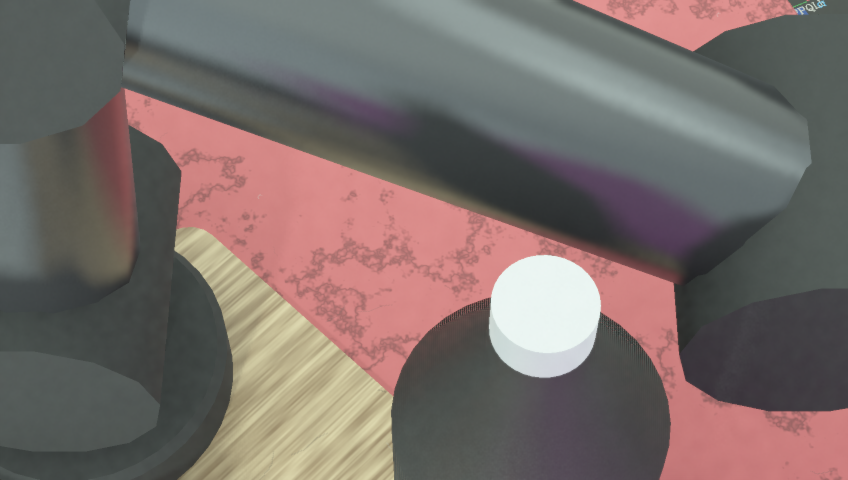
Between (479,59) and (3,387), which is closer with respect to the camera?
(479,59)

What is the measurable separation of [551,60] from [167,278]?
23.7 cm

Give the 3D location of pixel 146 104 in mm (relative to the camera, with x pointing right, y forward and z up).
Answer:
(-144, 858, 71)

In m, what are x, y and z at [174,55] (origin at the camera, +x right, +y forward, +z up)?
(-0.072, 0.478, 0.054)

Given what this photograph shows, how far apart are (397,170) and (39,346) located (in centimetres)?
18.1

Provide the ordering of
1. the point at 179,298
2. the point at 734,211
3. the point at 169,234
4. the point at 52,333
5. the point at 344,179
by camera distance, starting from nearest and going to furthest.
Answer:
the point at 734,211 → the point at 52,333 → the point at 169,234 → the point at 179,298 → the point at 344,179

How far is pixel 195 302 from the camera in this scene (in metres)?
0.761

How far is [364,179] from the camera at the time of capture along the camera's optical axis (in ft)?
2.740

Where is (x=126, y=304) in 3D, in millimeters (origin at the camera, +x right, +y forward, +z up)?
(-118, 652, -26)

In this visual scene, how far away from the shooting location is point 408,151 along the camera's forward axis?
0.513m

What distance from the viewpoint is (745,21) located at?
0.883 m

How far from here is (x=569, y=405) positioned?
1.538 feet

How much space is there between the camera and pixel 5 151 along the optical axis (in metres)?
0.530

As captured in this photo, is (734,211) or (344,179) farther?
(344,179)

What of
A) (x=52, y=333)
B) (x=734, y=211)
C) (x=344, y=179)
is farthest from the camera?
(x=344, y=179)

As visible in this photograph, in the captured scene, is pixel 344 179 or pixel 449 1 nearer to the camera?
pixel 449 1

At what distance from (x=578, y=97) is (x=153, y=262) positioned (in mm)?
228

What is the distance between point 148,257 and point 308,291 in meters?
0.146

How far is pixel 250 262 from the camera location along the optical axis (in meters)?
0.812

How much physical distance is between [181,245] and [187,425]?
0.383 ft

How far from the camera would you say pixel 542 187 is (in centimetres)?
52.8

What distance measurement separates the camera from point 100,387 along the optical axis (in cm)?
64.9

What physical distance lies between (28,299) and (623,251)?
0.226 m
